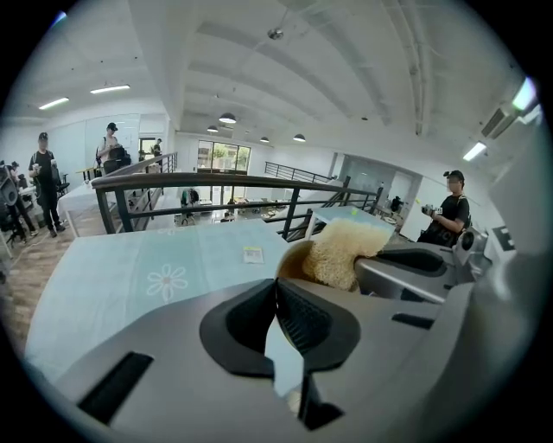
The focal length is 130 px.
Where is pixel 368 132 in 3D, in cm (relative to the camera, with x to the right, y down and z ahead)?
(341.6, -303.7, 364.6)

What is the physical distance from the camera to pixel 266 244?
66.1cm

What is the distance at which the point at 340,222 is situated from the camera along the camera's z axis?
0.448ft

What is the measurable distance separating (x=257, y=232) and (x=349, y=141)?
18.129 ft

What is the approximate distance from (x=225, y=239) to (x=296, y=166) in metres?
6.270

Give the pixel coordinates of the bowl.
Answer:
[294, 258]

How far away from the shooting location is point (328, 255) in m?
0.132

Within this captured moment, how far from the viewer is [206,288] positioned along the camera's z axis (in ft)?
1.213

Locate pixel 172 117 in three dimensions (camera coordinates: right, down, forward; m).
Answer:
(-2.992, -2.898, 2.649)

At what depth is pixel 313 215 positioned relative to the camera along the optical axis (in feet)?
4.485

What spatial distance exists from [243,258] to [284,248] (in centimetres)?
22.2

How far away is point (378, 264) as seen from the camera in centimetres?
9.8

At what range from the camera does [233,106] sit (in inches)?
165.00

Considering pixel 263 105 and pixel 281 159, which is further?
pixel 281 159

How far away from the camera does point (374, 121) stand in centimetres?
333.8

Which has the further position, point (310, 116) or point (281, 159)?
point (281, 159)

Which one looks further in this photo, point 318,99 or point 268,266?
point 318,99

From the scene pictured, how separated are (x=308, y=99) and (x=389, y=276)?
5.307m
